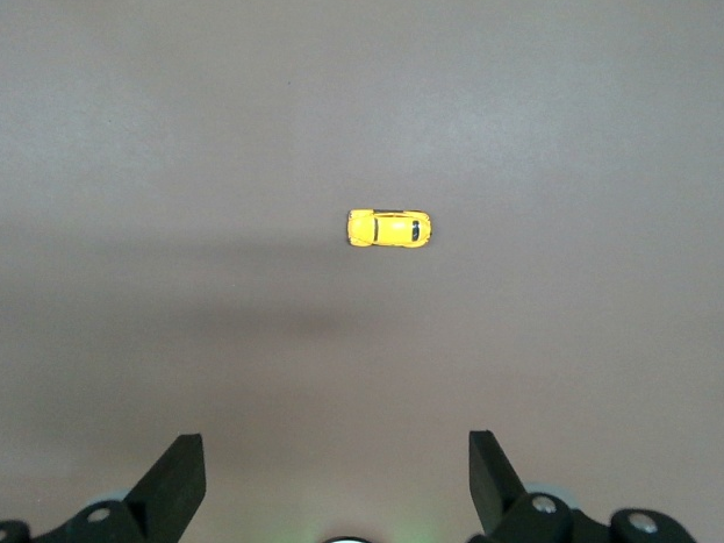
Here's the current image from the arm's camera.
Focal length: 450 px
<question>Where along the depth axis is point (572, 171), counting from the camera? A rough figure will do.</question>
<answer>0.56 m</answer>
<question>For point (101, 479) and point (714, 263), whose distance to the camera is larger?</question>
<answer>point (101, 479)</answer>
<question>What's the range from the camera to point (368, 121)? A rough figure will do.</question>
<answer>0.57 m</answer>
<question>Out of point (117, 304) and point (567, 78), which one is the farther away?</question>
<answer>point (117, 304)</answer>
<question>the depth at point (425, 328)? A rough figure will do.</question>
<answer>0.61 m</answer>
